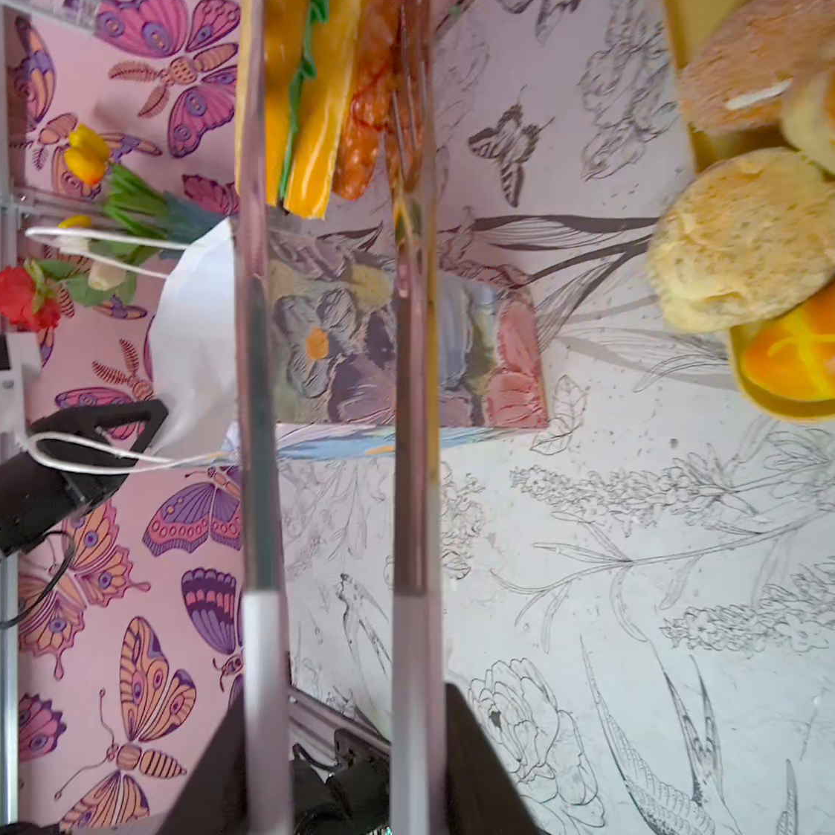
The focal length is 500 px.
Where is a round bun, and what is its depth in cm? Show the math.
Location: (754, 233)
Edges: (724, 160), (776, 315)
Apparent span = sqrt((776 - 724)^2 + (315 - 160)^2) = 163 px
Physical span: about 7.9 cm
Distance from the camera = focal length * physical span / apparent span = 500 * 7.9 / 163 = 24.2 cm
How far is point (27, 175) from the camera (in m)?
0.729
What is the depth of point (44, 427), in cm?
35.4
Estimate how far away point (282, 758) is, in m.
0.072
